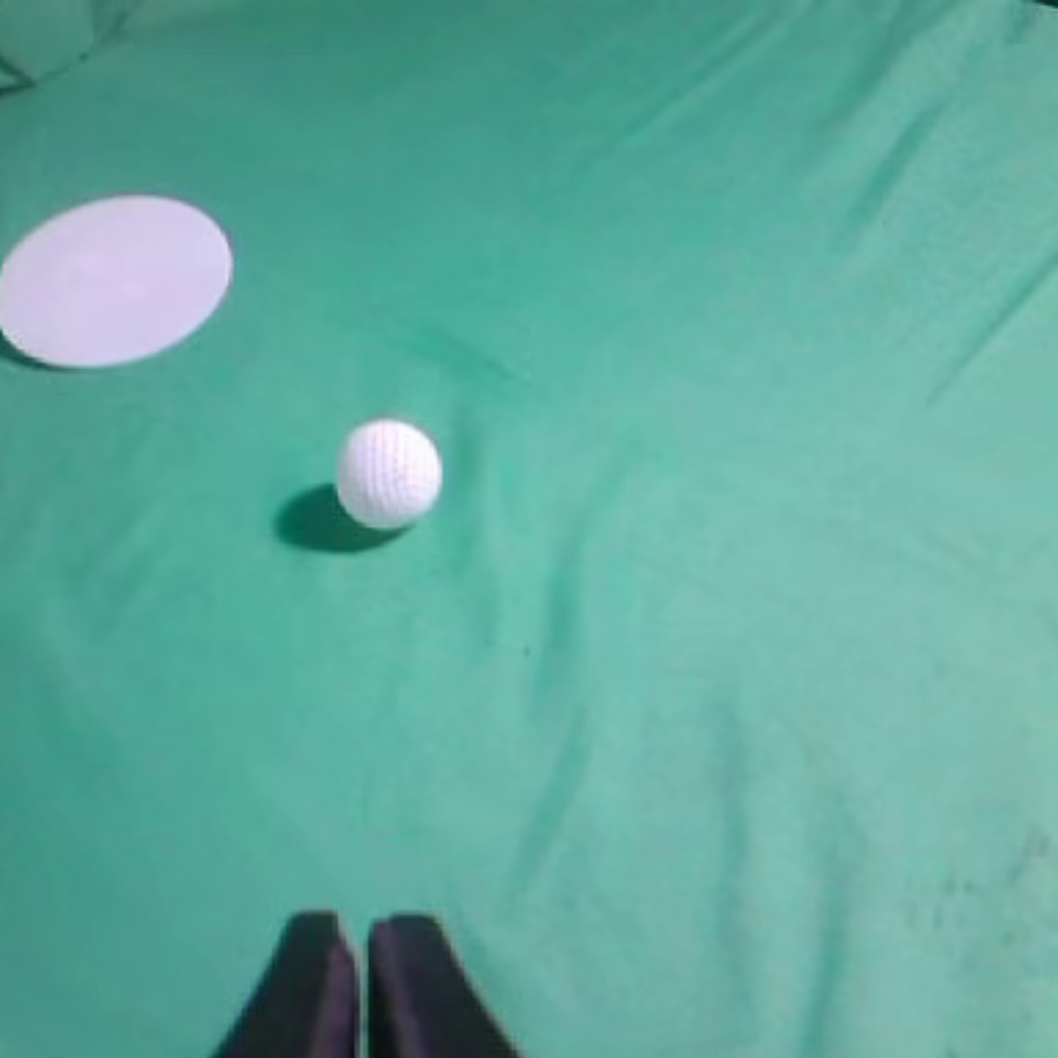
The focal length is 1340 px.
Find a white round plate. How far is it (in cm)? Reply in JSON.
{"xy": [114, 281], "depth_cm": 67.8}
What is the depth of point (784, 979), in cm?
35.9
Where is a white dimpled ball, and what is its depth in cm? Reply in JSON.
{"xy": [388, 474], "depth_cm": 48.6}
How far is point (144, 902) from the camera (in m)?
0.418
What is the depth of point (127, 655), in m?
0.495
